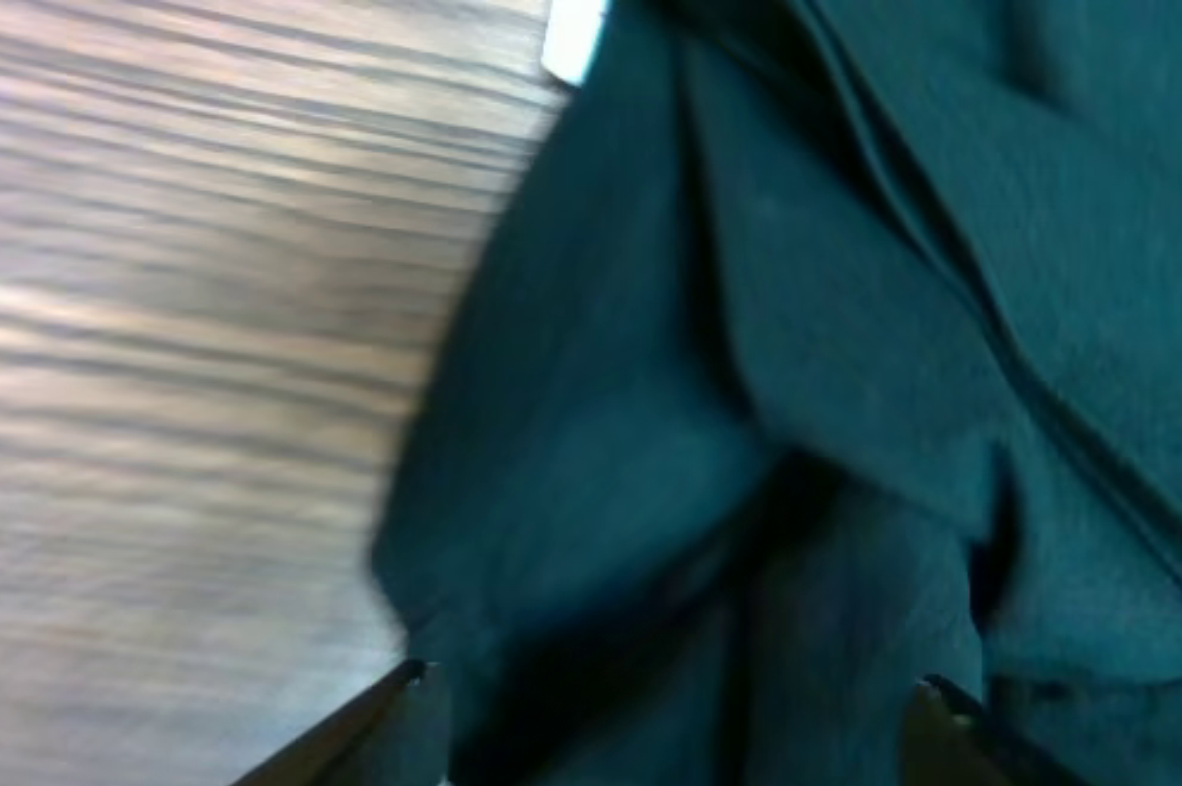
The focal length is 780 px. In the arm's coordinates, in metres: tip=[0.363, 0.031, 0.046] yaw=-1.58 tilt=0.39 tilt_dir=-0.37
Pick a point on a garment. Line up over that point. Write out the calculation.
Garment: at (940, 384)
Spot straight below the gripper: (635, 585)
Gap right in the image ≈ 0.054 m
Gap up in the image ≈ 0.038 m
Image right, in the arm's axes = (cos(yaw), sin(yaw)) = (cos(-1.58), sin(-1.58)) = (-0.009, -1.000)
Image up, in the arm's axes = (-sin(yaw), cos(yaw)) = (1.000, -0.009)
Move = gap right * image right + gap up * image up = 0.054 * (-0.009, -1.000) + 0.038 * (1.000, -0.009) = (0.038, -0.054) m
Target = tip + move = (0.363, 0.031) + (0.038, -0.054) = (0.401, -0.023) m
Length of the move = sqrt(0.038^2 + (-0.054)^2) = 0.066 m
Already lined up (within 0.02 m)? 0.066 >= 0.02, so no
